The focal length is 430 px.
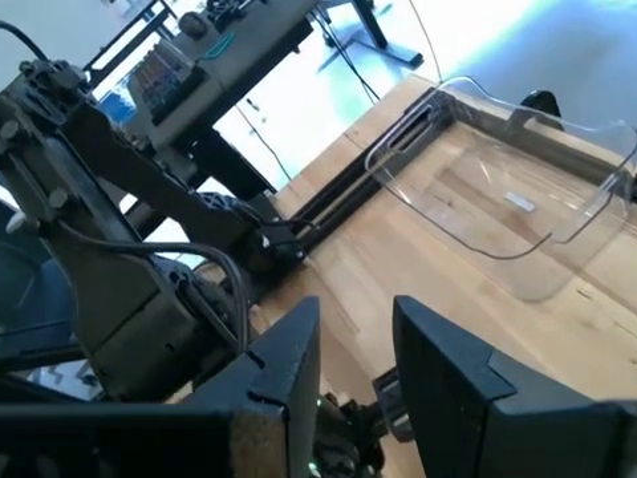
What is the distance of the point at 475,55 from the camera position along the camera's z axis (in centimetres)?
211.0

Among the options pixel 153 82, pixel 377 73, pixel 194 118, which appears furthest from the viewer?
pixel 377 73

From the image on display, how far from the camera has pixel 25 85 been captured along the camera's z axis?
0.982 ft

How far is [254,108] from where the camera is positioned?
2950 millimetres

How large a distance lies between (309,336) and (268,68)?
35.67 inches

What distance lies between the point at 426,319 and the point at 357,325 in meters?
0.46

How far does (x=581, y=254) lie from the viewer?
434 millimetres

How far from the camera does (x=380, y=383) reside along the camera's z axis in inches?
13.23

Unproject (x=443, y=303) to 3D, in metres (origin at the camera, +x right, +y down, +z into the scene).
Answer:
(0.143, 0.073, 0.490)

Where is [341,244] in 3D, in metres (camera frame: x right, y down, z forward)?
(0.034, 0.009, 0.634)

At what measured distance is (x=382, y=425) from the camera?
1.060 feet

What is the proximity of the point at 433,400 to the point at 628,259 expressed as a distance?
0.43m

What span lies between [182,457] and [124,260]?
235 mm

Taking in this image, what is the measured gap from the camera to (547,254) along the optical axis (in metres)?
0.45

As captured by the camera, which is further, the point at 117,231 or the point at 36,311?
the point at 36,311

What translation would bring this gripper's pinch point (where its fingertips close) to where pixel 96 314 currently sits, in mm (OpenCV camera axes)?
(-137, 24, 133)

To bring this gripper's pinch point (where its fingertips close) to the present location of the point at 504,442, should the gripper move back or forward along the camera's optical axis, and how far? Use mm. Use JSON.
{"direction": "back", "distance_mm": 55}

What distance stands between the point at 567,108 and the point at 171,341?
1.82 meters

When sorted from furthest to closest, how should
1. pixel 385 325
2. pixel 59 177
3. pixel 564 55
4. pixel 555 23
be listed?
1. pixel 555 23
2. pixel 564 55
3. pixel 385 325
4. pixel 59 177

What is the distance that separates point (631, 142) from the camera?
453 mm

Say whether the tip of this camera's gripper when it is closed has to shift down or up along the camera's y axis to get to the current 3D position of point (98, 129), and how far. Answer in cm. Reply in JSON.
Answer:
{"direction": "up", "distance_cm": 11.4}

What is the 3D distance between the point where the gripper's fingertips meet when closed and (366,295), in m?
0.46

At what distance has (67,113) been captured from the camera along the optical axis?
0.32 metres

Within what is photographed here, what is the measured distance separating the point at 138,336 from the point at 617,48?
6.752 ft

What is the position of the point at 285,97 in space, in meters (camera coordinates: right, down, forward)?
(-0.213, -0.927, 2.823)

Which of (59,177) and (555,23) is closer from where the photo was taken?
(59,177)

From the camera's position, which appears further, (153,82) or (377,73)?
(377,73)
